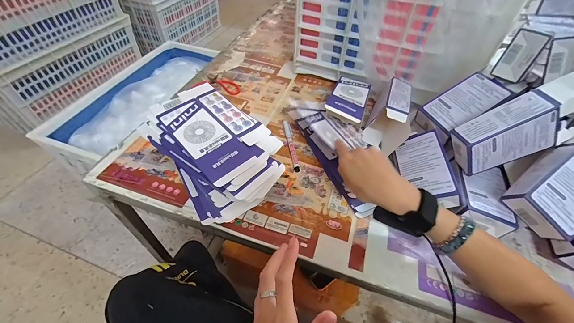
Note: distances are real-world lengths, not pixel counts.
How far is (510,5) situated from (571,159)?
0.948ft

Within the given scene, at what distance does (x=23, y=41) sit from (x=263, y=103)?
137.3cm

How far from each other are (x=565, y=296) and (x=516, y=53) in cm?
37.6

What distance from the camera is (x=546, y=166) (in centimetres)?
38.4

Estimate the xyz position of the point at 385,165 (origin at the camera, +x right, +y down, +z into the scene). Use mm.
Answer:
(139, 6, 362)

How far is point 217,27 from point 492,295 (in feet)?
9.420

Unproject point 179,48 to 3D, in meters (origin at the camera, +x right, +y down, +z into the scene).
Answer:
(-0.589, -0.618, 1.402)

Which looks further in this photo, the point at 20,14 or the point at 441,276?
the point at 20,14

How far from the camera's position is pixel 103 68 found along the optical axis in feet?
5.148

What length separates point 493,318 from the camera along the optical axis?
0.338 meters

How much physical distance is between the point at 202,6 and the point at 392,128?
238.9cm

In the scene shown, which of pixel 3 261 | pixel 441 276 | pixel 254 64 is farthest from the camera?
pixel 3 261

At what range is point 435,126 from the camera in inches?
18.34

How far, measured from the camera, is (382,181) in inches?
13.89

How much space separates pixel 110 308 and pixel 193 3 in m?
2.389

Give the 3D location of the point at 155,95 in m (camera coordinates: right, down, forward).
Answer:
(-0.604, -0.303, 1.170)

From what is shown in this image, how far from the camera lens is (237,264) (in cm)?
89.7

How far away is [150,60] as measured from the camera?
132.9 centimetres

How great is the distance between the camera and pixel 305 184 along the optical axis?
1.548 feet

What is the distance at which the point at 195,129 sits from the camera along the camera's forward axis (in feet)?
1.416

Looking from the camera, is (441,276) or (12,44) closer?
(441,276)

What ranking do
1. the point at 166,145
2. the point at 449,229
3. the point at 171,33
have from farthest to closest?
1. the point at 171,33
2. the point at 166,145
3. the point at 449,229

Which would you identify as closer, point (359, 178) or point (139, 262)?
point (359, 178)
